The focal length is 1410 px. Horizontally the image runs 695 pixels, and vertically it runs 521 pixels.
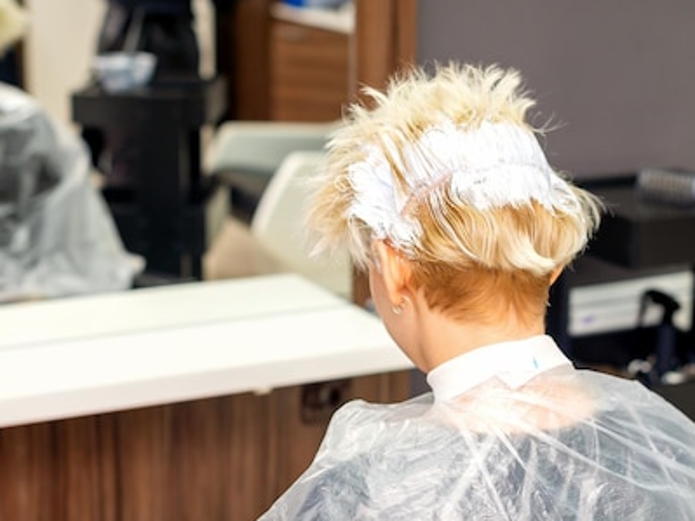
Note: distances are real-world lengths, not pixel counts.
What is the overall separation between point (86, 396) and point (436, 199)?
0.74 meters

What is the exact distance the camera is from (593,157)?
2.46 metres

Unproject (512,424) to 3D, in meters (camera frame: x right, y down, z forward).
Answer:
(0.16, 0.15, 1.33)

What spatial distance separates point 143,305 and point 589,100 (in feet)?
2.76

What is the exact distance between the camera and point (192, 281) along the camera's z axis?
2.30 meters

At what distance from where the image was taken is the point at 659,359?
94.1 inches

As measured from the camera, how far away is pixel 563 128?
7.97 ft

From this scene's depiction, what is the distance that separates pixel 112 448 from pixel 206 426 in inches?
6.1

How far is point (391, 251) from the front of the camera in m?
1.36

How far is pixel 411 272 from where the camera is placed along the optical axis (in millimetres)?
1360

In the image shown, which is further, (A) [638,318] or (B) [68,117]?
(A) [638,318]

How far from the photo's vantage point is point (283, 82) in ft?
7.40

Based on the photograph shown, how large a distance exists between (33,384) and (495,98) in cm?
83

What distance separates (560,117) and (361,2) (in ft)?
1.39

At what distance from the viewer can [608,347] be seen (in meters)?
2.55

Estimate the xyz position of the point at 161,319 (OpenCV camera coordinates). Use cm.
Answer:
(-29, 9, 222)

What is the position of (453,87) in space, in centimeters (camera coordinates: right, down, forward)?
(10, -17, 139)

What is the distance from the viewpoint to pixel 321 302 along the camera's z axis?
7.68 feet

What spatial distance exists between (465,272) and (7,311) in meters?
1.04

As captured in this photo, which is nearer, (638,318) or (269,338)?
(269,338)
